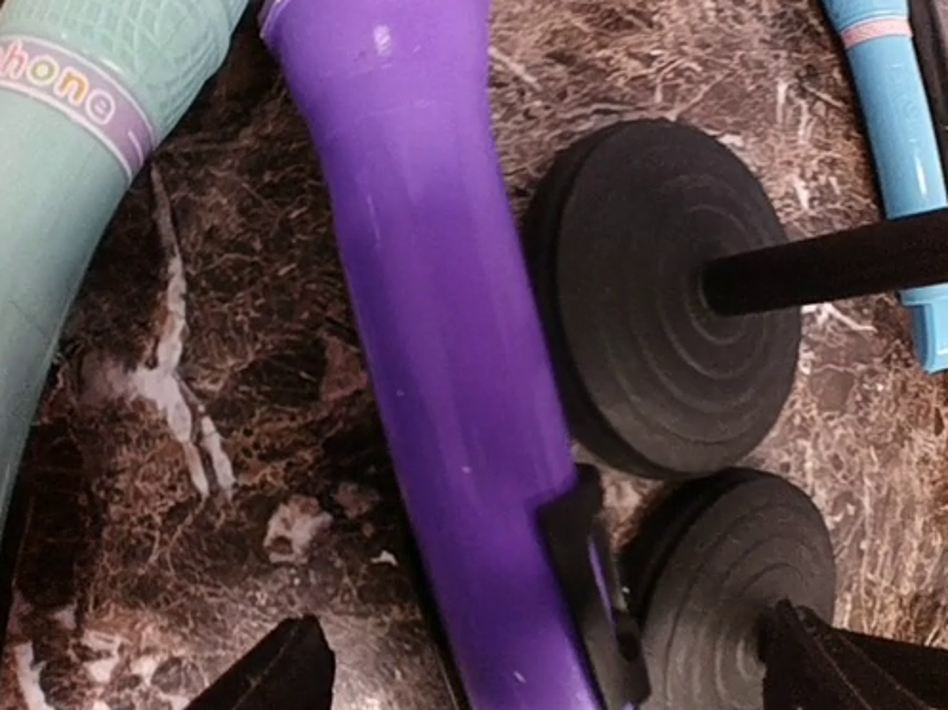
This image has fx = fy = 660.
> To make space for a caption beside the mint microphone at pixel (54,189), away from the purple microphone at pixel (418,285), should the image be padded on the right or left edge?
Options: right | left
left
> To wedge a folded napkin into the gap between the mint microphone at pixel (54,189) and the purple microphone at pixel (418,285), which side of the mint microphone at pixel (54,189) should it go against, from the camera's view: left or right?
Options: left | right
right
